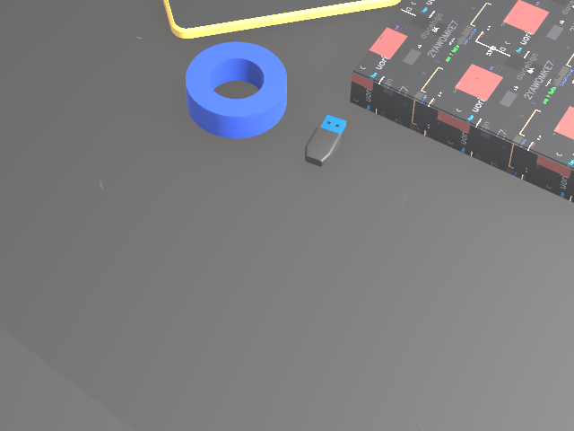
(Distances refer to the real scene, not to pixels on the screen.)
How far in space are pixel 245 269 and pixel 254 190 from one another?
55 mm

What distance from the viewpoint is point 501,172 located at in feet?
2.990

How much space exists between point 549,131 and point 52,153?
27.9cm

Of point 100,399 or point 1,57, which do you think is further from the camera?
point 1,57

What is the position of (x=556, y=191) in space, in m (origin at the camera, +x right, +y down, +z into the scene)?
(0.150, -0.013, 0.900)

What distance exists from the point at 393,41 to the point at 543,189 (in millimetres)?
123

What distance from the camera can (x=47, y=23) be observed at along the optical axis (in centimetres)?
97.8

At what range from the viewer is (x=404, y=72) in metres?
0.923

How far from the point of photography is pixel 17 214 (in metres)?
0.887

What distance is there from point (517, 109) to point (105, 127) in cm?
23.5

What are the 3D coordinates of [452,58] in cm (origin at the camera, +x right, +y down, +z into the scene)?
(9.5, -9.0, 93.0)

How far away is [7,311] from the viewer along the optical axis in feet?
2.779

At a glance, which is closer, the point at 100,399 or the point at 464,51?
the point at 100,399

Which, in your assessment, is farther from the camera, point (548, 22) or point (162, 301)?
point (548, 22)

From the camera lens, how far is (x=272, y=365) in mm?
829

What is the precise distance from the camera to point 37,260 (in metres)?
0.868

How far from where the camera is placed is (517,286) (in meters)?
0.863
